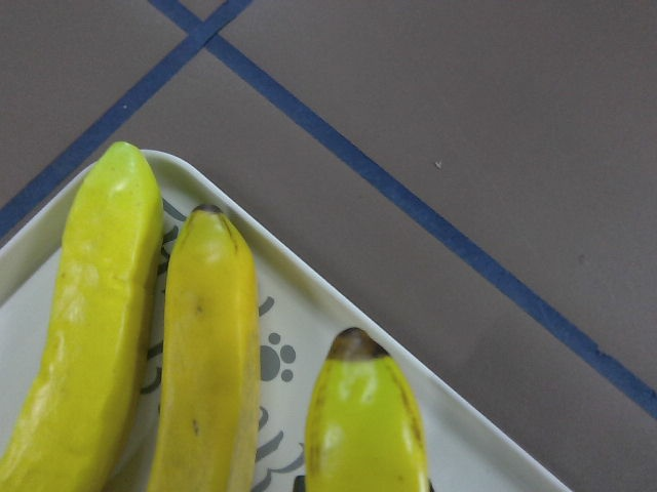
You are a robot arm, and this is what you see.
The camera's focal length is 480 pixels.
Where along the depth axis is the spot at pixel (121, 136), counting from the camera?
21.7 centimetres
What distance separates the spot at pixel (105, 291) from the camera?
16.9 centimetres
Less than 9 centimetres between the lens and the spot at pixel (90, 148)? Yes or no?
no
